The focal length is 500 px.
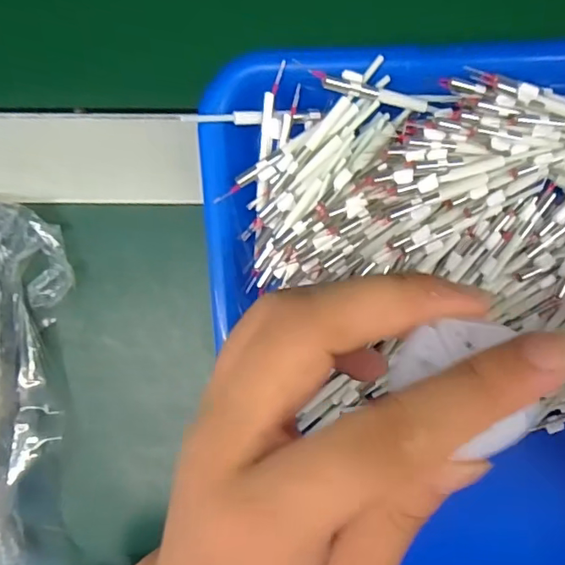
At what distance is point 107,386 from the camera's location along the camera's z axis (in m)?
0.270

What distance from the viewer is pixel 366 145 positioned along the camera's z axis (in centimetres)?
21.6

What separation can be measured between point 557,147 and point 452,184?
0.185ft

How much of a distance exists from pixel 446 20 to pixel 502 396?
2.686ft

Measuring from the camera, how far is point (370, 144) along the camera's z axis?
8.48 inches

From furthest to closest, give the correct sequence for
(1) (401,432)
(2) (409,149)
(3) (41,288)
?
(3) (41,288) → (2) (409,149) → (1) (401,432)

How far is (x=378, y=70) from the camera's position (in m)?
0.213

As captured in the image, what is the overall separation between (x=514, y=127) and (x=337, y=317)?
13.6cm

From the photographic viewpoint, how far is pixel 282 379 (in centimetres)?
13.0

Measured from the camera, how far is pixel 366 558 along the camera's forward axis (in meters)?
0.131

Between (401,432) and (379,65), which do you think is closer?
(401,432)

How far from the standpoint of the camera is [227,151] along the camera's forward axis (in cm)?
22.7

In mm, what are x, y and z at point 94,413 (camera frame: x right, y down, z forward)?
(-94, 69, 269)

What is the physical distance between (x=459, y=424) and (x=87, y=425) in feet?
0.712

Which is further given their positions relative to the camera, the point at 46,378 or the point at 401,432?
the point at 46,378

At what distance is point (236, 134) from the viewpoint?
22.7cm

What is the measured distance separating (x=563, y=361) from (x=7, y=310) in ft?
0.793

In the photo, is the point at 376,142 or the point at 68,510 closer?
the point at 376,142

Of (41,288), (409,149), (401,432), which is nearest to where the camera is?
(401,432)

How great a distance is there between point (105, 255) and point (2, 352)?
65 millimetres

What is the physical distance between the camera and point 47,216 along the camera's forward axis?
0.262 m

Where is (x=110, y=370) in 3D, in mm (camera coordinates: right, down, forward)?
(-85, 47, 269)

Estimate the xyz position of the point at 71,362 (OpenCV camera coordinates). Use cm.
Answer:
(-10.4, 4.3, 26.9)
